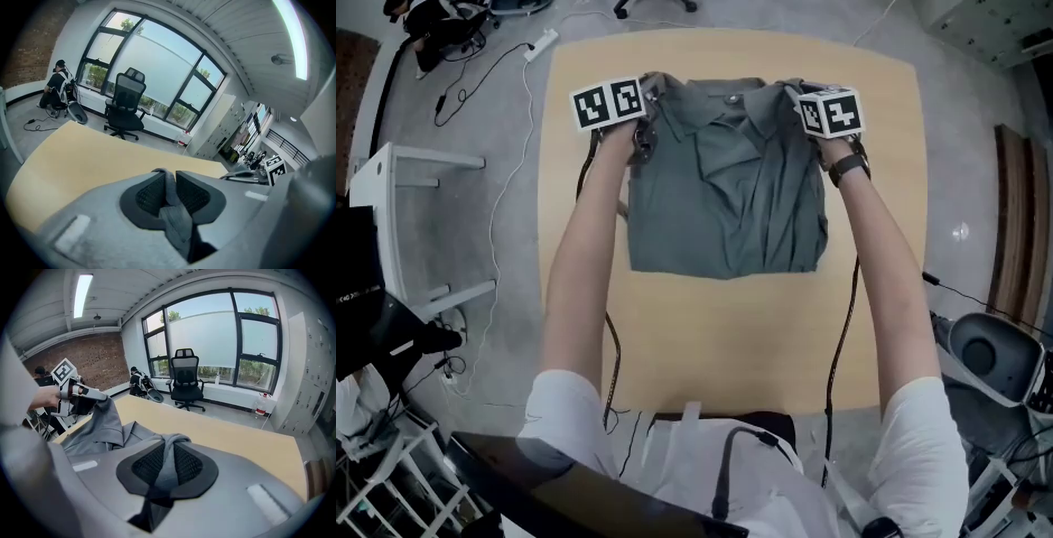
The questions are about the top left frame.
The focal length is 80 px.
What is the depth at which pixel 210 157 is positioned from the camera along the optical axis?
2.182 metres

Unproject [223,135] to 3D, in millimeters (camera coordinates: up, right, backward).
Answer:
(-78, 1434, -1827)

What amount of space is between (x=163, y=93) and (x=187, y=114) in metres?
0.878

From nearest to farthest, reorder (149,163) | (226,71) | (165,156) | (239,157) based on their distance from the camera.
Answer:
1. (149,163)
2. (165,156)
3. (226,71)
4. (239,157)

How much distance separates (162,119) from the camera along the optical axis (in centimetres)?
204.1

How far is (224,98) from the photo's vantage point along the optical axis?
5.278ft

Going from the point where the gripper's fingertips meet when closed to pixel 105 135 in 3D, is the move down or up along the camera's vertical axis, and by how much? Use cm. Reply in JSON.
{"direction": "up", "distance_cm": 4.0}

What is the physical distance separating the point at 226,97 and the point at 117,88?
222.3 cm

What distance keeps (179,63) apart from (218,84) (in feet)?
4.023

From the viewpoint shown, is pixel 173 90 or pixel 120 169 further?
pixel 173 90

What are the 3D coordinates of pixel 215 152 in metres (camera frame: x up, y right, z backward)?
(-0.588, 1.381, -2.118)

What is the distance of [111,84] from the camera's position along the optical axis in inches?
55.25

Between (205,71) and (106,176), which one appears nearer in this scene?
(106,176)

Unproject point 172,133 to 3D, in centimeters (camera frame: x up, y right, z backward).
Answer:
(-2.2, 10.4, -201.7)

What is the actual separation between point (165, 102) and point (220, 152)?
2.596 m

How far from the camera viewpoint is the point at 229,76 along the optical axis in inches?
62.47

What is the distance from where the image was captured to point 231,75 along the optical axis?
1545 millimetres

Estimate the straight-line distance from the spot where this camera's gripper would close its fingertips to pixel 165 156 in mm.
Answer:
231

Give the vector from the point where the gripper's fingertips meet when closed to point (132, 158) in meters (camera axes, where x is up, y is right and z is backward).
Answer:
(-0.031, -0.126, -0.127)

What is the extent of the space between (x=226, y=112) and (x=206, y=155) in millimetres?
1242

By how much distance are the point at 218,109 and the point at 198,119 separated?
66.8cm

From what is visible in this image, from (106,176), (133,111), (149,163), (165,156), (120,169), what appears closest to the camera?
(106,176)

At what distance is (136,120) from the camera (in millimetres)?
1161

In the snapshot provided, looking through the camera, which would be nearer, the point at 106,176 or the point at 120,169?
the point at 106,176

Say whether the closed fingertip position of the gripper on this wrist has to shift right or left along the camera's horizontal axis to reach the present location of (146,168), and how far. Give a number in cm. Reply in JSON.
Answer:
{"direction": "left", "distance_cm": 7.8}

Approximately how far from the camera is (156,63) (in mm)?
1401

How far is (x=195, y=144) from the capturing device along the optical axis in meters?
2.012
